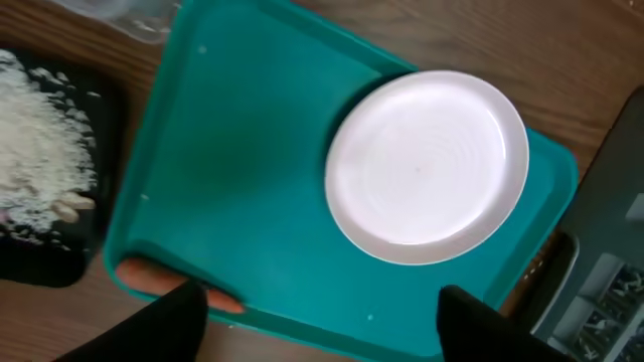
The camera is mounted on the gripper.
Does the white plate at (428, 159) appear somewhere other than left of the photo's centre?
yes
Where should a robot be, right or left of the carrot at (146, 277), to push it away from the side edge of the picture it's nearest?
left
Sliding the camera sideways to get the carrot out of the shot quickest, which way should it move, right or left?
right
